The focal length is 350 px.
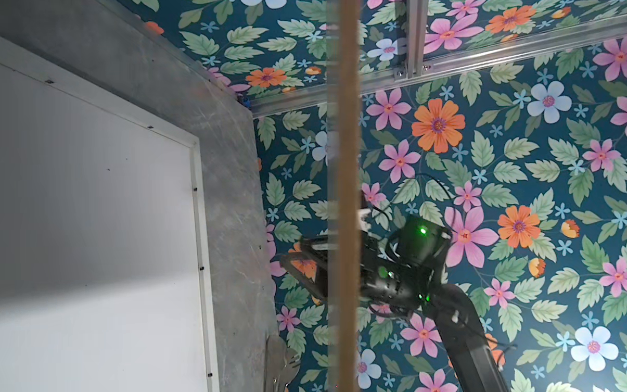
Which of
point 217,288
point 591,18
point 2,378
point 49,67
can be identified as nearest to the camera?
point 2,378

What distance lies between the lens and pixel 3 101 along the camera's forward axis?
0.311 meters

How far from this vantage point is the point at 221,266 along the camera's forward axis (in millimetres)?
614

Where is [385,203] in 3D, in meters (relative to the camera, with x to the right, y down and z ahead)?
(0.174, 0.020, 0.818)

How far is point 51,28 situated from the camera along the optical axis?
1.268ft

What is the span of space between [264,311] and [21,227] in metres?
0.506

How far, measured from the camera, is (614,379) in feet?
2.162

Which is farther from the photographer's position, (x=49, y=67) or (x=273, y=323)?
(x=273, y=323)

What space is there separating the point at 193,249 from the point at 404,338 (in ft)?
1.744

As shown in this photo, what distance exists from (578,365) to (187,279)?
80.2cm

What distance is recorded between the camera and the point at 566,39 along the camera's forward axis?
71.3 centimetres

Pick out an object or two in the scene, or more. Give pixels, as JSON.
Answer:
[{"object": "thin brown strip", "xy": [346, 168]}]

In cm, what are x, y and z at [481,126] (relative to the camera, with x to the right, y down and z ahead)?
(38.7, -14.8, 77.1)

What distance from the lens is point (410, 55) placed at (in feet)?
2.253

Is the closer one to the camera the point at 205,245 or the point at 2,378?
the point at 2,378

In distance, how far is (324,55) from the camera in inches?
28.45

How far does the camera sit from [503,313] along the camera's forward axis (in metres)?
0.729

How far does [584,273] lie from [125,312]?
33.20 inches
